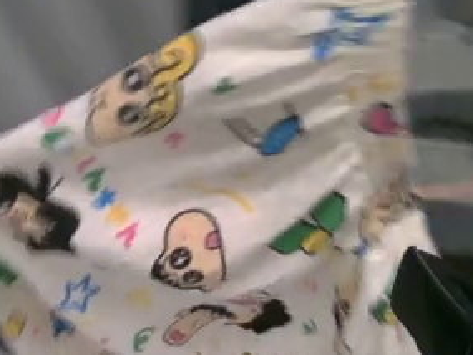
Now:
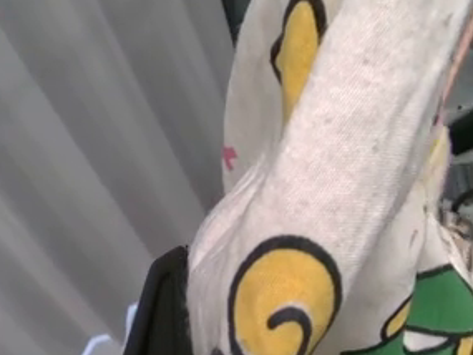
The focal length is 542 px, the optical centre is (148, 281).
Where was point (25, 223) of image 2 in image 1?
out of view
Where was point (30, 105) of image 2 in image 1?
out of view
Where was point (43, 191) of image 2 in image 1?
out of view
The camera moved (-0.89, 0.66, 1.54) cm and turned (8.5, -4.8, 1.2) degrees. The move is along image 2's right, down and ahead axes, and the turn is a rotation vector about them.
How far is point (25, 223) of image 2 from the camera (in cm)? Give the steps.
In image 1: out of view, so can't triangulate
Depth by eye ≈ 139.4 cm
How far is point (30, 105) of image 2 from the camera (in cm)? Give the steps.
In image 1: out of view, so can't triangulate
Depth by eye ≈ 125.0 cm
